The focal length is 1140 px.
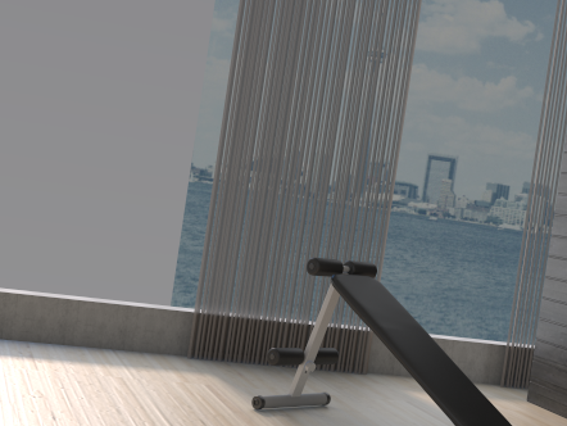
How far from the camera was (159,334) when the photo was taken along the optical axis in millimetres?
6676

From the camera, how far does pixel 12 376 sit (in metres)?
5.40

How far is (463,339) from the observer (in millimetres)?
7288

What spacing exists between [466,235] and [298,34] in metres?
29.6

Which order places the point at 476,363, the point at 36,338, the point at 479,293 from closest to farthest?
the point at 36,338 < the point at 476,363 < the point at 479,293

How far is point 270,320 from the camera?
679 cm

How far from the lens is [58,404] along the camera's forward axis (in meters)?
4.89

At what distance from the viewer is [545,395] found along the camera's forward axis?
652 cm

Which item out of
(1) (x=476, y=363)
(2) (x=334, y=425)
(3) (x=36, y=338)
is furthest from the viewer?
(1) (x=476, y=363)

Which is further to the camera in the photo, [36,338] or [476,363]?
[476,363]

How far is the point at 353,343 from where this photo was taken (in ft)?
22.7

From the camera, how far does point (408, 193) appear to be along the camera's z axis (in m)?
36.3

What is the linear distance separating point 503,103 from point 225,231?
98.5ft

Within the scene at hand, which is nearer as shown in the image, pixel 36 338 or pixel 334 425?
pixel 334 425

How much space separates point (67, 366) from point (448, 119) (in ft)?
102

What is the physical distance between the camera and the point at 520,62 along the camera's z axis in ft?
116

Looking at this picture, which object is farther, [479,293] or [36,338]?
[479,293]

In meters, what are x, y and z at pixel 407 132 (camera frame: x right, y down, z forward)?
(3.98, -2.57, 36.35)

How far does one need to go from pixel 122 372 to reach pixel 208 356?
88 cm

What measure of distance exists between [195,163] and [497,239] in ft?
33.6

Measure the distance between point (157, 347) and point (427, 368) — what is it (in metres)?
2.25

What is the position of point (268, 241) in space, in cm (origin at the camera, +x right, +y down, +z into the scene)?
(-8, 17, 674)

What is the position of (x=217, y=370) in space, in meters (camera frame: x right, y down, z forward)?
(-0.36, 0.87, 6.37)
